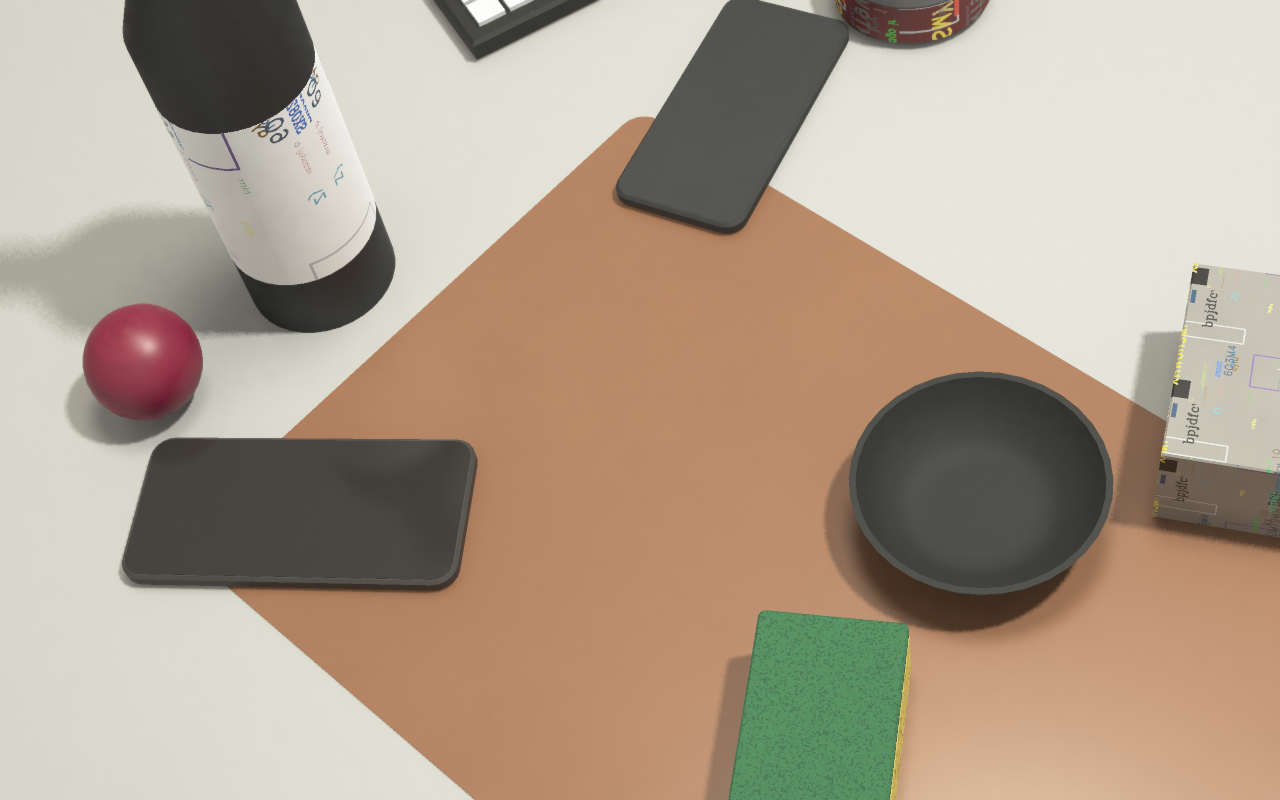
**Question:** dist the ball at pixel (142,362) to the bowl at pixel (981,483)?
**Answer:** About 39.4 cm

**Question:** How far does the phone at pixel (733,115) lie from the point of view of this shot?
**Answer:** About 101.9 cm

**Question:** i need the depth for the surface at (90,265)
**Answer:** About 103.5 cm

**Question:** how far away is the bowl at pixel (981,483) from the camera in this shot
**Answer:** About 88.2 cm

**Question:** Find the depth of the surface at (194,379).
**Answer:** About 95.1 cm

**Question:** What's the 3D distance the surface at (230,240) to the phone at pixel (733,115)?
**Answer:** About 26.5 cm

